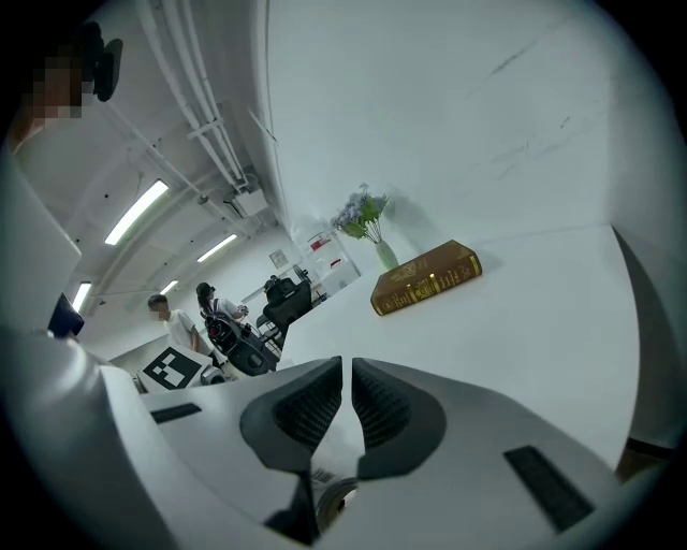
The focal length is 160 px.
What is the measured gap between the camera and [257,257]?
4.63m

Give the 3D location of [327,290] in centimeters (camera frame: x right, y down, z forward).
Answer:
(-13.5, 12.5, 134.3)

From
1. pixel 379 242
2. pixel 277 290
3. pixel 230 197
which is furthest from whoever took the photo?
pixel 230 197

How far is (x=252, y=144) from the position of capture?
204.5cm

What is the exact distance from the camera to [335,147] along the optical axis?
24.88 inches

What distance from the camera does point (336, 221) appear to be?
58.9 centimetres

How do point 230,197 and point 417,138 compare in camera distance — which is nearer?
point 417,138

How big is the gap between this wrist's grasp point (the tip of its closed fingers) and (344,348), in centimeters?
23.7

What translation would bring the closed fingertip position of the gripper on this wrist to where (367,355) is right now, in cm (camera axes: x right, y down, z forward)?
(4.7, 8.3, 15.4)

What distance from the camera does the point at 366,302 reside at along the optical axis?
1.606 ft

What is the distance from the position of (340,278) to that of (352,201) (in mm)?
869

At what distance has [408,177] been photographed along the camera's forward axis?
440 mm

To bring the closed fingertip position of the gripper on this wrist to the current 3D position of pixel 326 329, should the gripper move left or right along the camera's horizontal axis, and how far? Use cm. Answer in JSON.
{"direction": "left", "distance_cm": 4.5}

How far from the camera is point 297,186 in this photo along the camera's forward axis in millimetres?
1433

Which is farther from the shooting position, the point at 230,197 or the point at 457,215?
the point at 230,197

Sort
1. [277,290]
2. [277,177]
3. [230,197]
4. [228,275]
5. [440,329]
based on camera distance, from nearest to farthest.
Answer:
[440,329], [277,290], [277,177], [230,197], [228,275]

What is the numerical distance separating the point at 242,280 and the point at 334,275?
434.6cm

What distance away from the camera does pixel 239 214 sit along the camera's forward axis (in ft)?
10.62

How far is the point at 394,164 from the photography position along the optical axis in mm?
452

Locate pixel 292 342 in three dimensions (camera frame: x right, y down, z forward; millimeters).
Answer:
(-181, 233, 533)

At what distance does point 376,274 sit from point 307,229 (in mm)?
849

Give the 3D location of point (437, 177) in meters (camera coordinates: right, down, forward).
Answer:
(0.249, -0.262, 0.361)

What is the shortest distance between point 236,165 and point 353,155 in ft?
7.61

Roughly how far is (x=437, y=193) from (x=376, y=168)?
25.6 centimetres

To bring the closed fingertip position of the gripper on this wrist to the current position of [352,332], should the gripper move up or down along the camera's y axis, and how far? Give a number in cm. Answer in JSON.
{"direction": "down", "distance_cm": 8.0}

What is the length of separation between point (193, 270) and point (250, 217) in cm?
241.9
